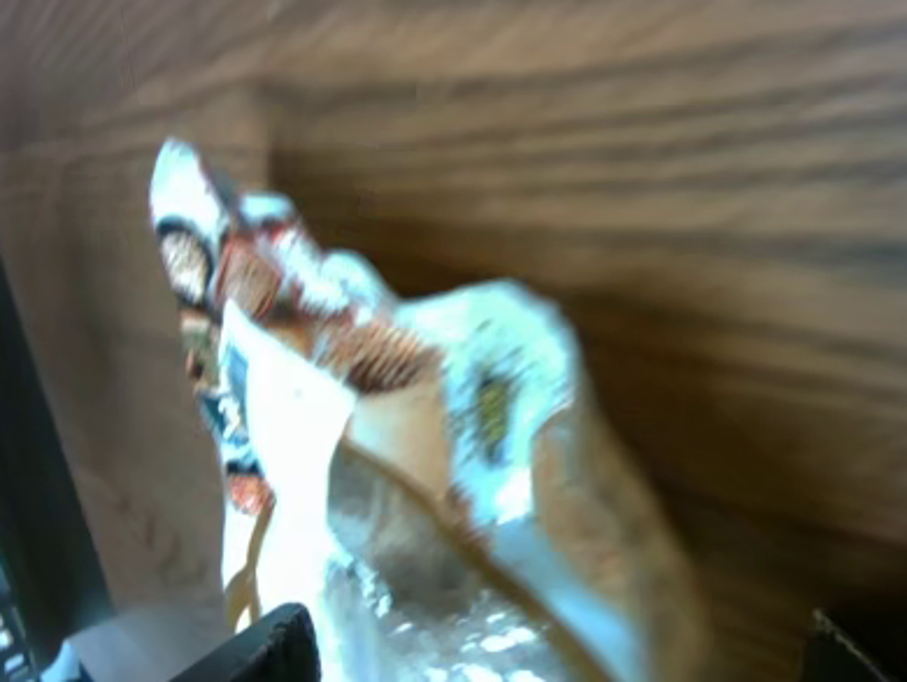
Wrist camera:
Input: How far is the crinkled pouch in front of your fingers, counting only the gripper's forward direction?
Output: 0.016 meters.
Input: how far left or right do the fingers have to go to be in line with the crinkled pouch
Output: From here, 0.016 meters to the left.
Input: Tell me the up/down offset of the crinkled pouch relative to the end effector's line of sight in the wrist image.
Output: 0.009 meters up.
